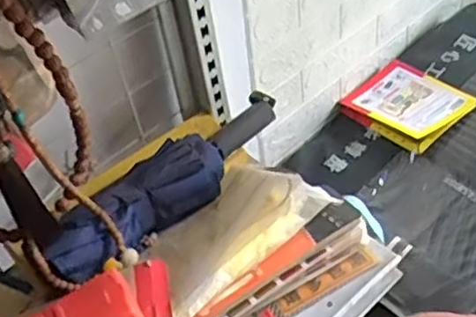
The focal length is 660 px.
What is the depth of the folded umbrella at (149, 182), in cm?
74.4
